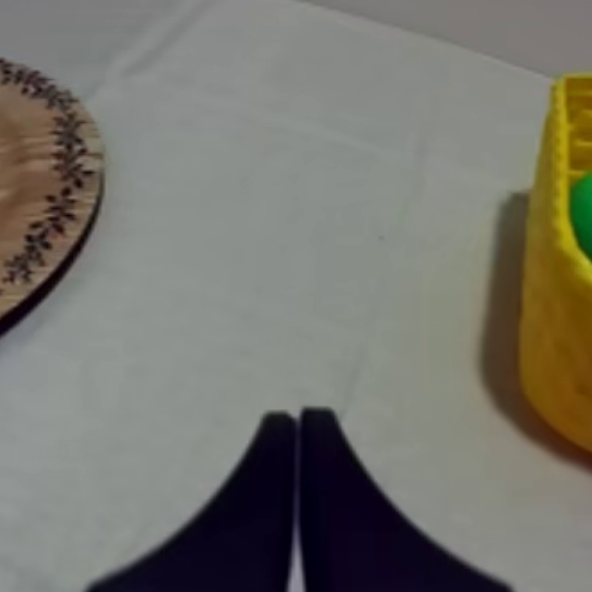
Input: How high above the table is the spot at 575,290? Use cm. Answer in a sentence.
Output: Its height is 9.6 cm.
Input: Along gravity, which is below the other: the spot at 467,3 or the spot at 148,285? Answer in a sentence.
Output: It's the spot at 148,285.
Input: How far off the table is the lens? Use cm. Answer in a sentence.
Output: The camera is at 26.8 cm.
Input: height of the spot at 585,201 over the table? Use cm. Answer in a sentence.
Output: It's 4.7 cm up.
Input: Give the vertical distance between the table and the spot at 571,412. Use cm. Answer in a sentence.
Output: Its height is 3.0 cm.
